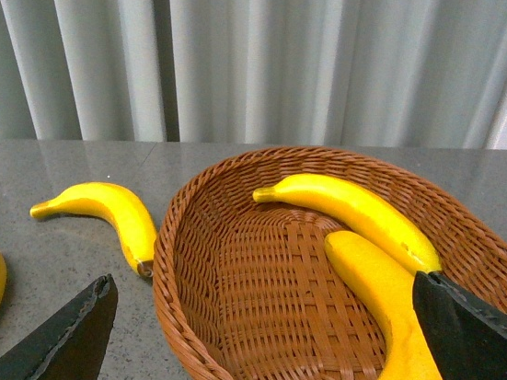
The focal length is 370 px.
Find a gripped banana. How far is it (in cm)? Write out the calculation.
Position in the image: (343, 200)
Edges: (281, 181), (436, 253)
Apparent size = √((436 - 281)² + (253 - 181)²) = 171 px
Actual size ≈ 16.4 cm
Distance from the camera = focal length · actual size / apparent size = 370 · 16.4 / 171 = 35.5 cm
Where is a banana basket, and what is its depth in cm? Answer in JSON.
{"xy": [263, 325], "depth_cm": 27.0}
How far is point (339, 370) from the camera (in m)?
0.24
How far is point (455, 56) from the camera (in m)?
0.56
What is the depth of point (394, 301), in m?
0.25
